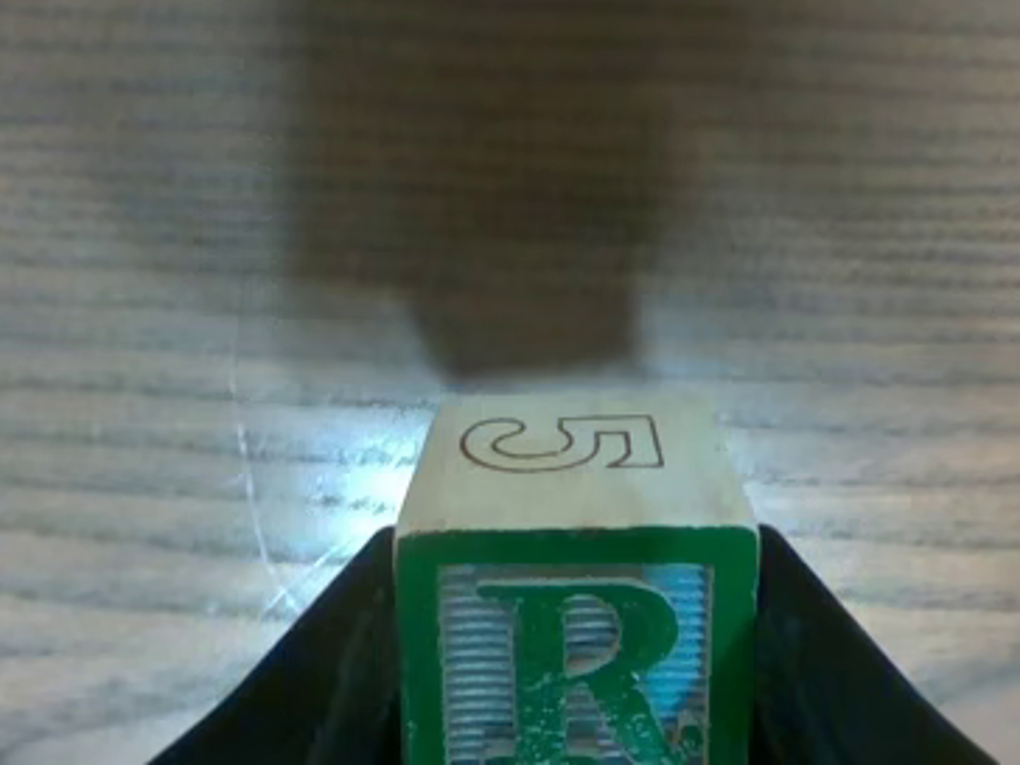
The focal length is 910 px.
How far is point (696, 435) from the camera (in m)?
0.091
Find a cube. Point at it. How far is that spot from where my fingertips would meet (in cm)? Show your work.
Where the fingertips would meet: at (550, 584), depth ≈ 9.5 cm
Cube: at (581, 528), depth ≈ 7.4 cm
Ahead = object depth - fingertip depth = 7.4 - 9.5 = -2.1 cm
Right of the fingertips ≈ 0.3 cm
Down from the fingertips ≈ -1.2 cm
Straight-line distance = √(ahead² + right² + down²) = √((-2.1)² + 0.3² + (-1.2)²) = 2.4 cm
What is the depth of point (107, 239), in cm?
12.2
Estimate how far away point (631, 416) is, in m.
0.095
